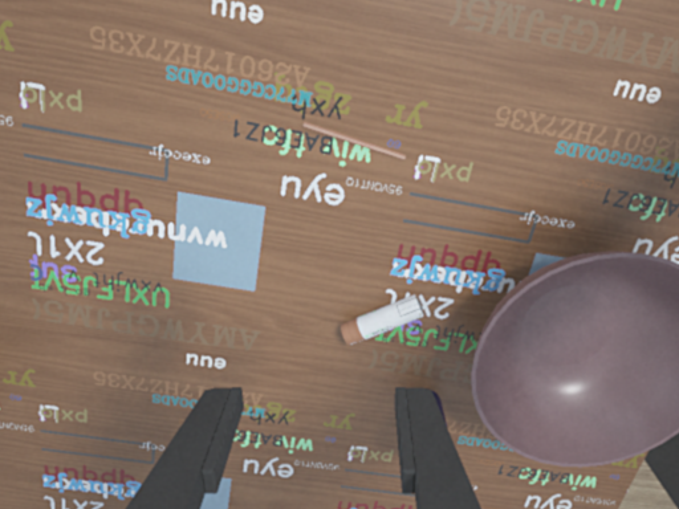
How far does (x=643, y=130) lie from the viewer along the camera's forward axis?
0.342 meters

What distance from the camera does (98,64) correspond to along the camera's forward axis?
1.097 ft

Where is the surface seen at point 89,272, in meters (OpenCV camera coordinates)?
(-0.194, 0.013, 0.399)

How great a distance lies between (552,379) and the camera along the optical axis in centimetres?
42.3

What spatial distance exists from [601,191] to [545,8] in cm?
13.7

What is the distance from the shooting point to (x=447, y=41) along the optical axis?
32.2 cm

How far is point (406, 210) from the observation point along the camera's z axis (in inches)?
14.61

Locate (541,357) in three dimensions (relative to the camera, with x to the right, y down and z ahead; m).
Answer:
(0.171, 0.086, 0.418)

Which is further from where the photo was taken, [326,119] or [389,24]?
[326,119]

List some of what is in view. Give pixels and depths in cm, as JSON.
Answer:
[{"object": "bowl", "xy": [600, 358], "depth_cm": 41.6}, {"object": "battery", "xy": [382, 320], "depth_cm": 39.1}]

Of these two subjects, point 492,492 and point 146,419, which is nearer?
point 146,419

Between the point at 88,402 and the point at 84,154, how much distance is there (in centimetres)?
22.3

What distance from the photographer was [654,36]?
0.316m

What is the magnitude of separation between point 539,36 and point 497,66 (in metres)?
0.032

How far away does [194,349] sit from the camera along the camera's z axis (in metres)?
0.427

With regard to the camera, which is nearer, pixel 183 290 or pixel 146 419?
pixel 183 290

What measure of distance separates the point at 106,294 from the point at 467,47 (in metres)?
0.329

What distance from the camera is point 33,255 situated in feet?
1.292
